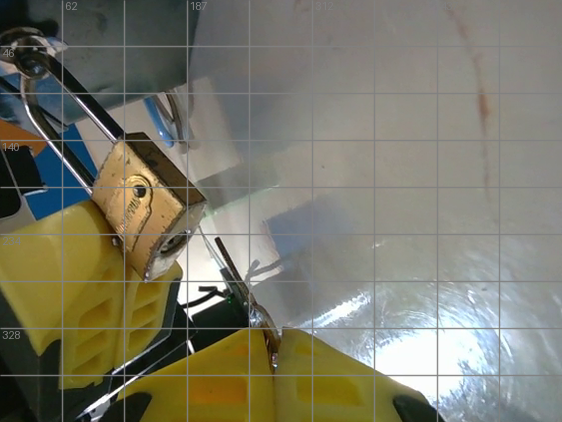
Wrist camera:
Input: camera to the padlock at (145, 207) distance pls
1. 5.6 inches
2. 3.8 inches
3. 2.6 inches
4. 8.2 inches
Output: 2
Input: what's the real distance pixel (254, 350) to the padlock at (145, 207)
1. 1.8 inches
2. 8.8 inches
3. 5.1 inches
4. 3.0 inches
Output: 1
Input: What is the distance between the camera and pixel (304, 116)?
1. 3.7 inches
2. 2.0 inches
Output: 1
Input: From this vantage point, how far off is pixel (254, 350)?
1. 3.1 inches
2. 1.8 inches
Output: 1
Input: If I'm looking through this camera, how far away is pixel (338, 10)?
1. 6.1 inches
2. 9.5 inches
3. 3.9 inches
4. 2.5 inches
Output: 4
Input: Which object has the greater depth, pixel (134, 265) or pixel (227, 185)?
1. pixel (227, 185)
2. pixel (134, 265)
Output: 1
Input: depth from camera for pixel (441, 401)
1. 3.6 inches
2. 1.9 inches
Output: 1
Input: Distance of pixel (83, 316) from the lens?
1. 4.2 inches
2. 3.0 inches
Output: 1
